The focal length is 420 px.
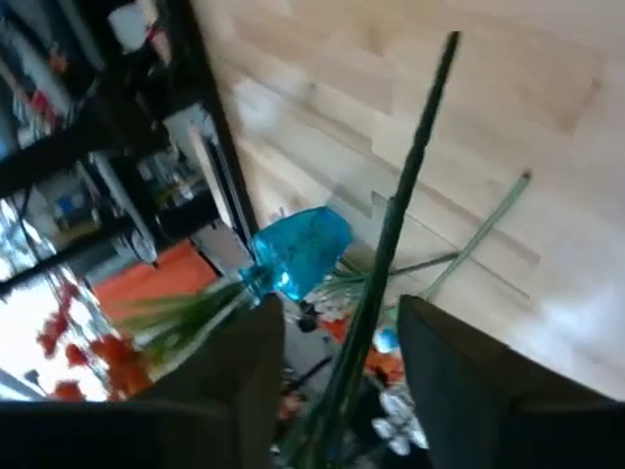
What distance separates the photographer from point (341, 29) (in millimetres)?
316

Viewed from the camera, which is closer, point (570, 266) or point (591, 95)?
point (591, 95)

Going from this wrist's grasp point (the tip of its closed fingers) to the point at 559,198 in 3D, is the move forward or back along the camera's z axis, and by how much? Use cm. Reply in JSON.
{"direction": "forward", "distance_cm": 13.8}

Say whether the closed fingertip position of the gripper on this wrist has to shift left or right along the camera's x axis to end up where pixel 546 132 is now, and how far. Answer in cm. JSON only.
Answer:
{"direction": "right", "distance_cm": 11.9}

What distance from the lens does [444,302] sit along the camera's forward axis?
1.359 feet

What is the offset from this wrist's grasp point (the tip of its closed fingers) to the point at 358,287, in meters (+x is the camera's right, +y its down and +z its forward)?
(0.046, 0.042, 0.388)

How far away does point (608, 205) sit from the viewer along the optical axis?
22.5 centimetres

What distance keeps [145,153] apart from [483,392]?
1.637 ft

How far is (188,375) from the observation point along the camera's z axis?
6.4cm

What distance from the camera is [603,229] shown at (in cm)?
23.5

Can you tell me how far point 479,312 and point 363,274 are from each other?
0.142 metres

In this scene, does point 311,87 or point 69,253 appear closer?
point 311,87

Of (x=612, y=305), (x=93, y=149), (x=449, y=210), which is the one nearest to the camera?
(x=612, y=305)

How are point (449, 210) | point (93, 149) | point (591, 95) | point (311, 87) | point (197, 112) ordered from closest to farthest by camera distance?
point (591, 95)
point (449, 210)
point (311, 87)
point (93, 149)
point (197, 112)

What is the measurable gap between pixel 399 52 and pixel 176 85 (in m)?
0.334

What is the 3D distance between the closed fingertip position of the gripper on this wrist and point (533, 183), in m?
0.199

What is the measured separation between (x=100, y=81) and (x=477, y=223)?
1.412 ft

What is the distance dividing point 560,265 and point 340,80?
0.216m

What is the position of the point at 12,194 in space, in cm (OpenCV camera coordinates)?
(-30.1, -4.0, 41.4)

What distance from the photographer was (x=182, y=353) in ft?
1.365

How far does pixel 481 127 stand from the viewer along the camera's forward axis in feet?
0.864

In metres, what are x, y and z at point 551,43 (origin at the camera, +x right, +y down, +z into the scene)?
(0.115, -0.091, 0.203)

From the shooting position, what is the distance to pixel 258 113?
0.516 metres

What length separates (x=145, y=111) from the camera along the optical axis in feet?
1.612

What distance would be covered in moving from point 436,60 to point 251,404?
25.3 centimetres

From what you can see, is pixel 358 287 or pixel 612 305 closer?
pixel 612 305

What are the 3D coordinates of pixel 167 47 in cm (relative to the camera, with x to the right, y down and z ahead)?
(-17.8, -22.9, 51.4)
